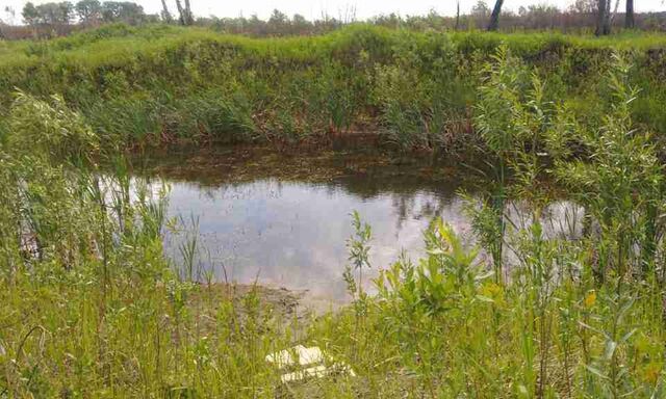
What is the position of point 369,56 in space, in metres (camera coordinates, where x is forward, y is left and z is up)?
(13.24, -0.86, 3.33)

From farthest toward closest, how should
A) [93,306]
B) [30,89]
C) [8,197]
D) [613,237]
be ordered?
[30,89] > [8,197] > [93,306] > [613,237]

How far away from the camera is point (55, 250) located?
4090mm

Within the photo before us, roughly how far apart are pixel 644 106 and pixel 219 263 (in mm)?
7027

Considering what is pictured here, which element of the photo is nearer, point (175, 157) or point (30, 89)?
point (175, 157)

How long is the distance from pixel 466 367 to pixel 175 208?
5878mm

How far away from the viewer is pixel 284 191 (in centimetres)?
851

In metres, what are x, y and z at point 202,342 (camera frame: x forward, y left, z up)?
(2.44, 0.56, -0.61)

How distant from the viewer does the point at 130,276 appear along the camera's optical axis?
377cm

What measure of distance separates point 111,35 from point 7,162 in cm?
1840

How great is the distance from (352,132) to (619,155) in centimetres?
895

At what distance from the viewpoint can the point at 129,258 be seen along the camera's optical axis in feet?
10.9

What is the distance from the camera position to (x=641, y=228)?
285 cm

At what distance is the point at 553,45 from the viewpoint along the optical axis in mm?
12891

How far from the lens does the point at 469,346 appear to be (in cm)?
235

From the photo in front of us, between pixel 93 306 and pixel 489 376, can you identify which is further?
pixel 93 306

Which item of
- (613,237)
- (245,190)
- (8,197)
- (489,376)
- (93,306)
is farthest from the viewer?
(245,190)

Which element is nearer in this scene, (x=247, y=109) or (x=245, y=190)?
(x=245, y=190)

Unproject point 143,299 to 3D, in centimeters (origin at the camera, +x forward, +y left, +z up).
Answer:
(296, 99, -52)

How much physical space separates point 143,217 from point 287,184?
4362 millimetres

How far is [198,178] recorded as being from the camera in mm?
9336

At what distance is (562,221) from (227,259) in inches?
139

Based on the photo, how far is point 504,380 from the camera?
234cm
